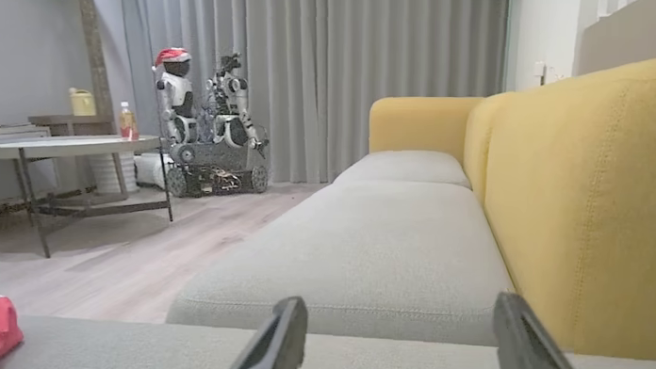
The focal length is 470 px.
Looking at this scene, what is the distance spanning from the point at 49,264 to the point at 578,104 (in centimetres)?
207.5

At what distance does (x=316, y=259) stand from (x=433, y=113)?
2.256 meters

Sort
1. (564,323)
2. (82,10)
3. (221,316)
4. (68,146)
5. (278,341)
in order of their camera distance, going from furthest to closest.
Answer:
(82,10) > (68,146) > (221,316) > (564,323) > (278,341)

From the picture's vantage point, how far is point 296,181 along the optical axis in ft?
13.202

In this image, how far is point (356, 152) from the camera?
3.901 metres

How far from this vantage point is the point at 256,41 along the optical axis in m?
3.967

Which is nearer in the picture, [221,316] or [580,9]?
[221,316]

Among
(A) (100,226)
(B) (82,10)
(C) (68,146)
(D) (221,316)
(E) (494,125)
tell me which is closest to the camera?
(D) (221,316)

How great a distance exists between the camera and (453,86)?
12.051 feet

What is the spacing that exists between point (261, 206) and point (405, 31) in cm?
176.0

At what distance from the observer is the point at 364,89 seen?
3833 millimetres

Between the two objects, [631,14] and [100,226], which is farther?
[100,226]

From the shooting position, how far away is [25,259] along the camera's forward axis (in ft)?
6.836

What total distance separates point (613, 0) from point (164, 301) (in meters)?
1.833

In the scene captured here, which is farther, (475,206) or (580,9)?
(580,9)

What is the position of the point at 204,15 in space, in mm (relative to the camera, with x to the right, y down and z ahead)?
(-931, -1273, 4033)

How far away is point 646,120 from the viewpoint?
494mm

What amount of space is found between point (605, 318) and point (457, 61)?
11.049ft

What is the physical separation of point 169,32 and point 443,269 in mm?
3873

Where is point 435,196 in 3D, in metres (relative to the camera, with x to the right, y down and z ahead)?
(0.315, 0.033, 1.351)

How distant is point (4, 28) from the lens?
3.078 metres

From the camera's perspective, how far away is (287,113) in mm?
3979

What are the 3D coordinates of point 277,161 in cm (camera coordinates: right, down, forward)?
(-40.4, -17.4, 403.4)
